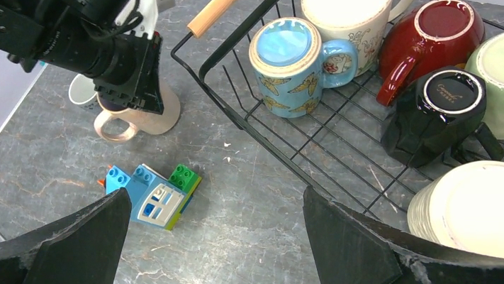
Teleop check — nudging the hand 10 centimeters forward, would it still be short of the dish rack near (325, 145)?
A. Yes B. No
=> A
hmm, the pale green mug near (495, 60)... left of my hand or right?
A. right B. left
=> A
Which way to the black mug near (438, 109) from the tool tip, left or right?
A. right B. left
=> A
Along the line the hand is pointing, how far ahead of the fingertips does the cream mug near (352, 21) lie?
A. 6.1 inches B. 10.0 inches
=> B
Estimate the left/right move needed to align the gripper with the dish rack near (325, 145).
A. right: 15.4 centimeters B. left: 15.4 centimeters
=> A
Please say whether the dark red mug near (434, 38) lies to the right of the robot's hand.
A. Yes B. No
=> A
